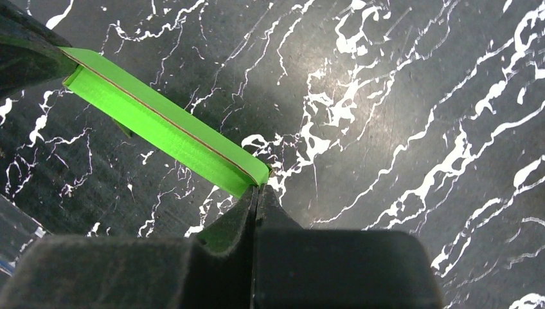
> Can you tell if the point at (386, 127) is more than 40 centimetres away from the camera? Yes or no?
no
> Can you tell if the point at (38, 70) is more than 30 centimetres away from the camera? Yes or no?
no
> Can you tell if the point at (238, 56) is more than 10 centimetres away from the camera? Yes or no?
yes
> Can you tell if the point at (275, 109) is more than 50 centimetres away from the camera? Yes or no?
no
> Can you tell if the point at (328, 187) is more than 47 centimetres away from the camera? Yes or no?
no
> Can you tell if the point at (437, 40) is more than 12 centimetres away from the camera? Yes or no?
yes
